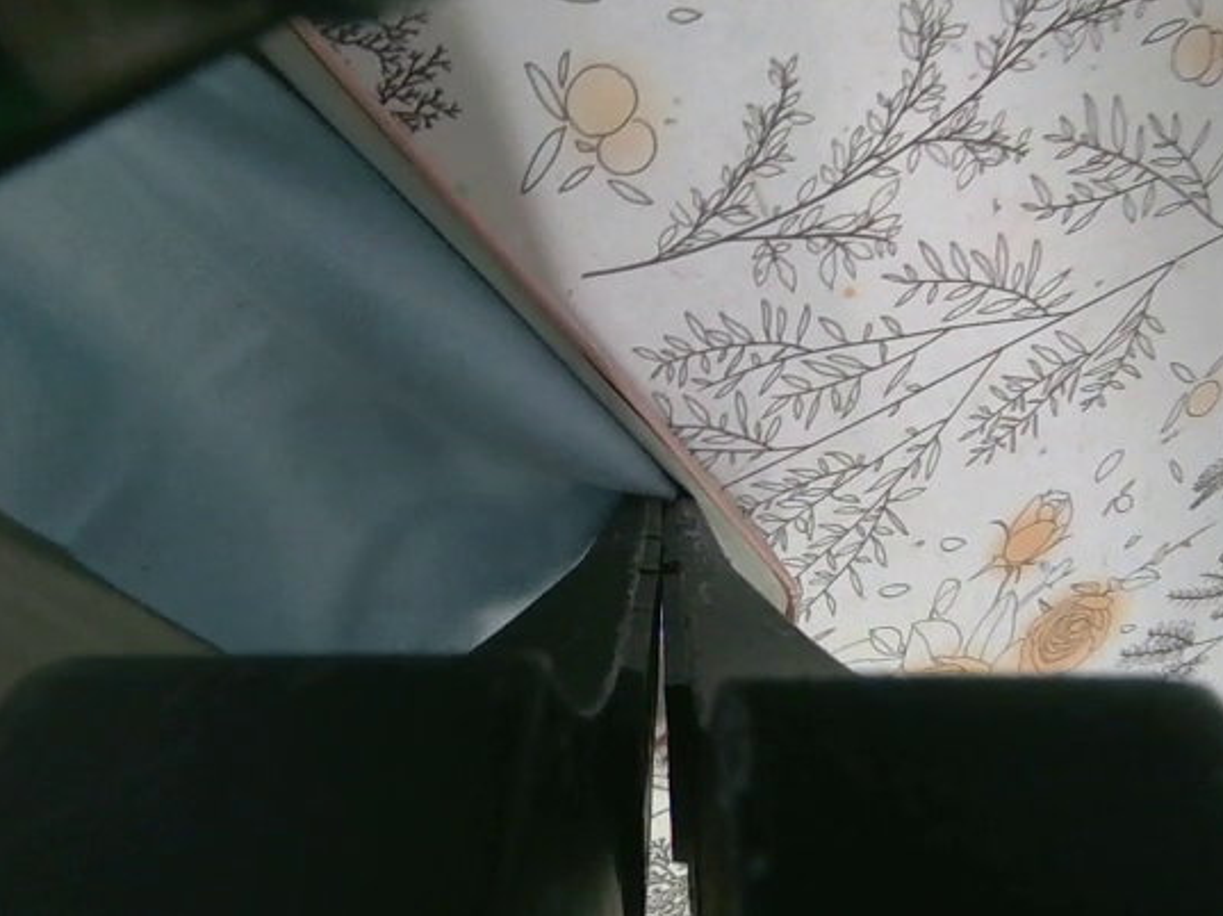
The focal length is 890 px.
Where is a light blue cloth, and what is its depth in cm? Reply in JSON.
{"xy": [226, 374], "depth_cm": 12.0}
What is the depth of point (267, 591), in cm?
13.6
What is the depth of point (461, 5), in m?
0.111
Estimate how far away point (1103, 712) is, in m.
0.032
